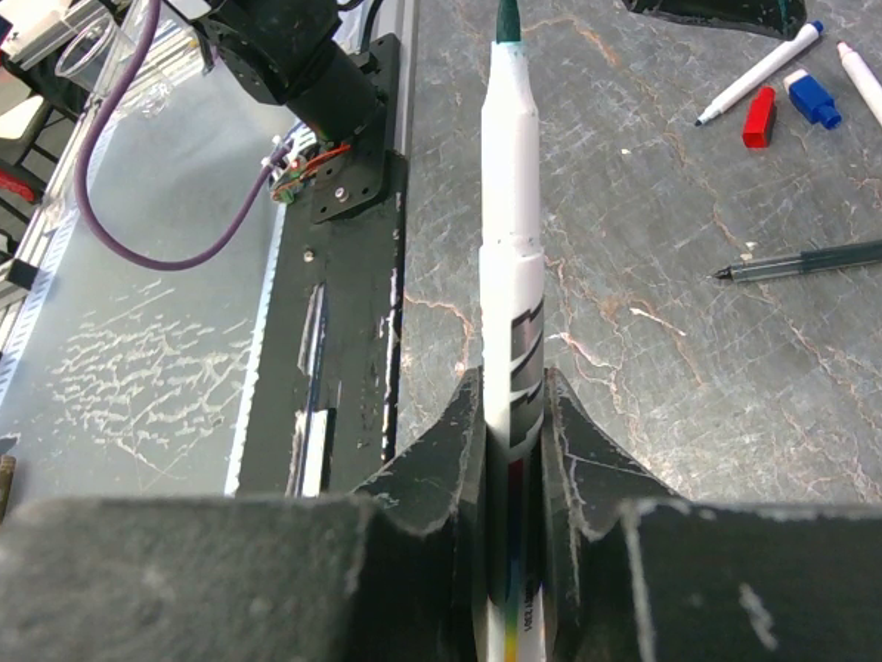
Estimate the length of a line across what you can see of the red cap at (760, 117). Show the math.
Physical size ≈ 3.5 cm
Endpoints: (753, 149), (767, 88)
Apparent size = √((767 - 753)² + (149 - 88)²) = 63 px
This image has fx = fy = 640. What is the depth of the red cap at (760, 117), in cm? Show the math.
Depth = focal length × physical size / apparent size = 640 × 3.5 / 63 = 35.6 cm
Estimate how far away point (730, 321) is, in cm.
30.1
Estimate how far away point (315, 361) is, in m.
0.42
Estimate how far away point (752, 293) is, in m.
0.30
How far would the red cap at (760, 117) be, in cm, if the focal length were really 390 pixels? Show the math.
Depth = focal length × physical size / apparent size = 390 × 3.5 / 63 = 21.7 cm
